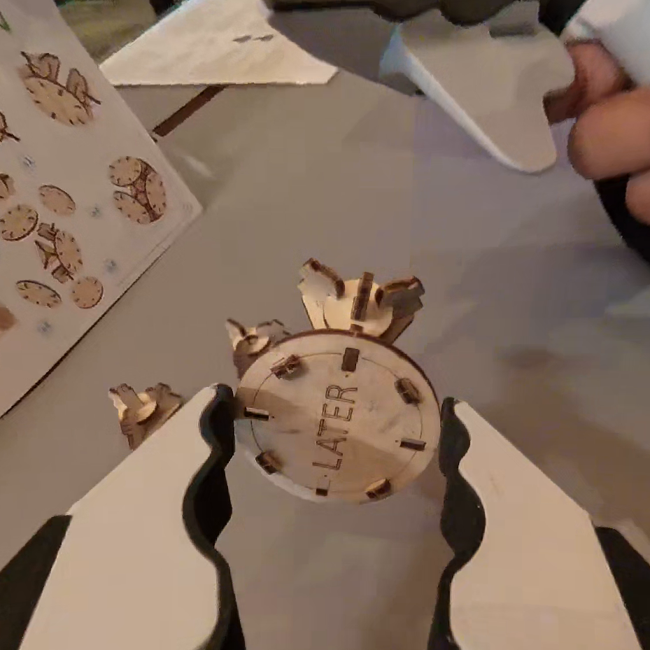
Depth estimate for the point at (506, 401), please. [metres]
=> 0.218 m.
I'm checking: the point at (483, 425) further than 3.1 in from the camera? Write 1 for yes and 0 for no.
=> 1
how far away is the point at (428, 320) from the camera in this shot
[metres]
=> 0.262 m.
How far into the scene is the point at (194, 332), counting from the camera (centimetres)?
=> 29.6 cm.
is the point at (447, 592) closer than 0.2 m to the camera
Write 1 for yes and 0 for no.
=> 1
